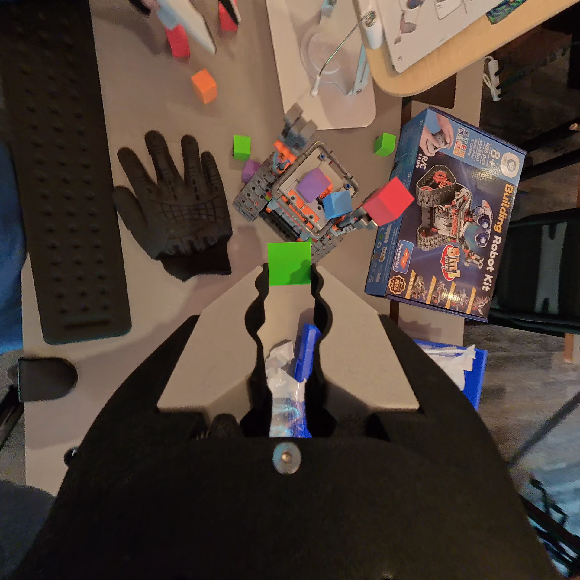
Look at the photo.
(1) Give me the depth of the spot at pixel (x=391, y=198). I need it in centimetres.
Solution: 20.2
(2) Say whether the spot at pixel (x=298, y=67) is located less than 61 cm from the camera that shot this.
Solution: Yes.
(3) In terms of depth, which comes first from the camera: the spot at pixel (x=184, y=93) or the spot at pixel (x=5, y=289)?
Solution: spot at pixel (x=5, y=289)
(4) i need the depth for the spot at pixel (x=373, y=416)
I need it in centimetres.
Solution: 6.3
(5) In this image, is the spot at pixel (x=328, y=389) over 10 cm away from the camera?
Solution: No.
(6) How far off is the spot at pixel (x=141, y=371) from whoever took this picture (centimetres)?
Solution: 7.1
